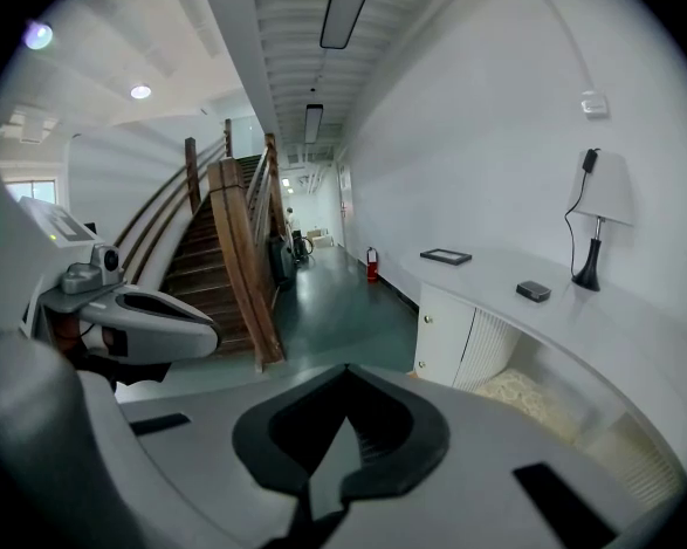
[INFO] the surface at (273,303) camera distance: 189.9cm
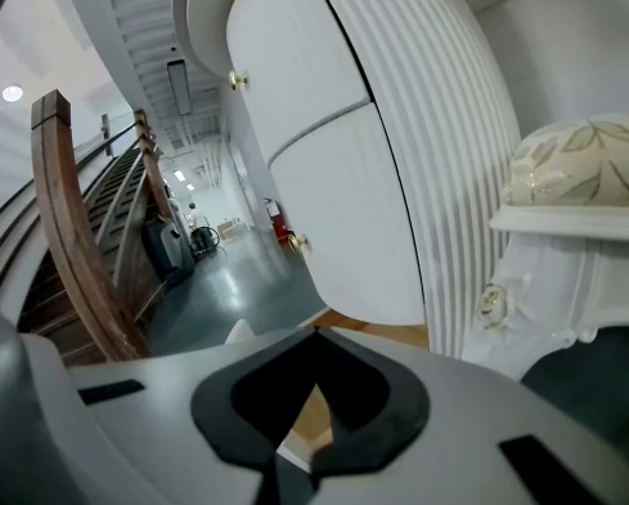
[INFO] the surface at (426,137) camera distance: 12.4cm
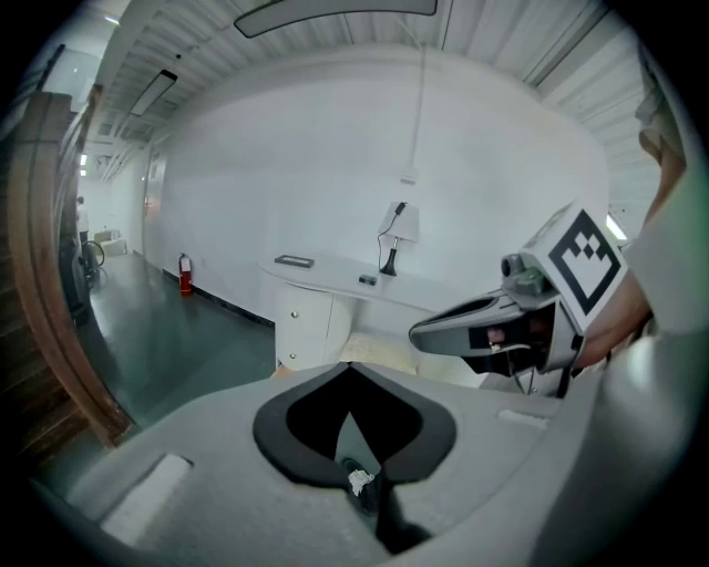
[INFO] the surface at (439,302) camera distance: 59.9cm
